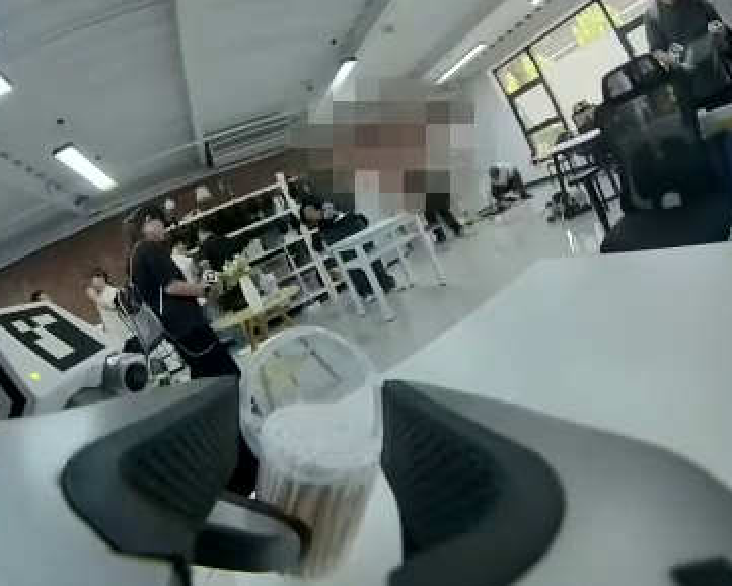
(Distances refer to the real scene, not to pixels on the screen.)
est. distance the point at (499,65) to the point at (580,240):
381 centimeters
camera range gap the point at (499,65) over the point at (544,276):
375 centimeters
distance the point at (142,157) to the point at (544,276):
446 centimeters
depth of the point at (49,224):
292 centimeters
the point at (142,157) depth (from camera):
308 centimeters
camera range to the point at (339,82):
303 centimeters
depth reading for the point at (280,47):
240 centimeters
